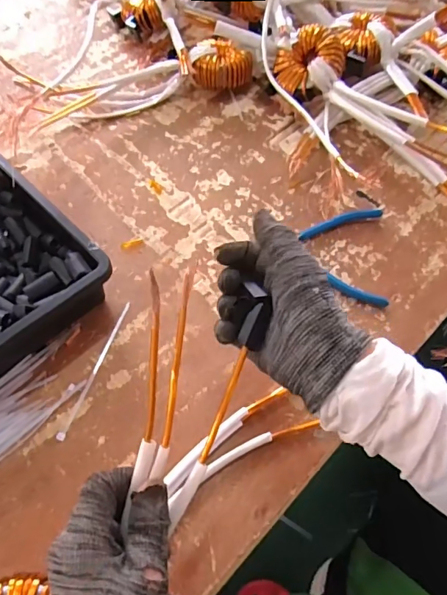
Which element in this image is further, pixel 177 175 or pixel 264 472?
pixel 177 175

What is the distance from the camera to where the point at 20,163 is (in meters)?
0.571

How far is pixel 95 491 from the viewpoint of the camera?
0.286 m

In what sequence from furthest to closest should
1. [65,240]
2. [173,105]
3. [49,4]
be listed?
[49,4] > [173,105] > [65,240]

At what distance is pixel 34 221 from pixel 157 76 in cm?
31.8

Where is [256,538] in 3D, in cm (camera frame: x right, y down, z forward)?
(2.7, 19.3, 36.4)

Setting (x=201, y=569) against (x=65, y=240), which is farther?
(x=65, y=240)

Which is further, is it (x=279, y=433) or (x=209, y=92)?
(x=209, y=92)

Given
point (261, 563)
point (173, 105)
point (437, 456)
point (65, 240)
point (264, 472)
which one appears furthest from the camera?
point (261, 563)

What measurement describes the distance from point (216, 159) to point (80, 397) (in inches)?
13.43

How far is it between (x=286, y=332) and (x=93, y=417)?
0.219 meters

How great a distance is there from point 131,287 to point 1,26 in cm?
54.6

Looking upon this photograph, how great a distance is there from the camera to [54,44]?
0.705 metres

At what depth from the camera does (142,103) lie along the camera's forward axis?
24.98 inches

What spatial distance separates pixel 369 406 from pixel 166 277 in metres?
0.280

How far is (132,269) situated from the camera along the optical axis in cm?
49.7

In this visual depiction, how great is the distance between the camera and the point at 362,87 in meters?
0.628

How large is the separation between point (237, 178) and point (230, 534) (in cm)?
39.6

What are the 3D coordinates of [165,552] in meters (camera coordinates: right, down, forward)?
(-0.036, 0.156, 0.279)

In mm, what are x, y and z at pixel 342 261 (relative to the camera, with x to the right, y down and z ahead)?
(133, -41, 511)

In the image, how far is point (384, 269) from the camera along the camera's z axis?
0.503 meters

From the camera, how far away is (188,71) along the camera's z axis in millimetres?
613

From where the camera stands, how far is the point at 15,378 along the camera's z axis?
0.427 meters
